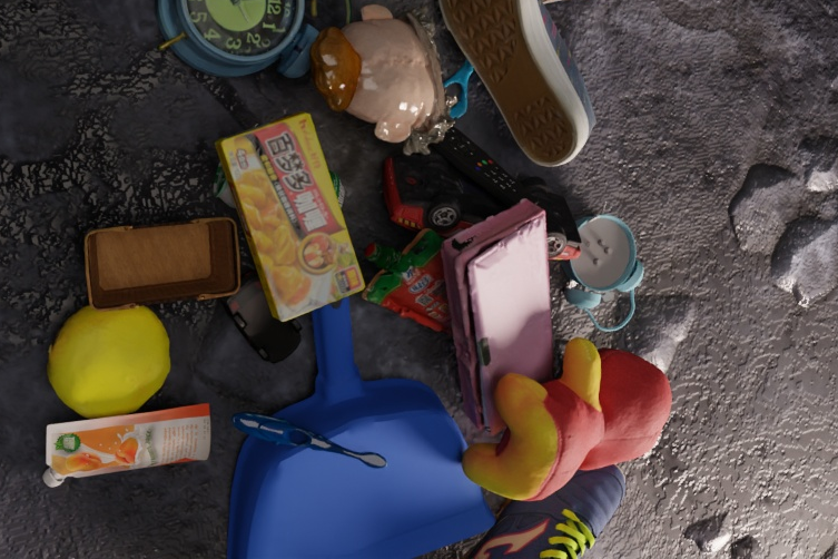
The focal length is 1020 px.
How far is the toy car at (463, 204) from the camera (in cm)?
91.8
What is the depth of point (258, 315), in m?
0.84
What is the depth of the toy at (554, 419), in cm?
92.7
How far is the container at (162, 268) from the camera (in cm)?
80.7
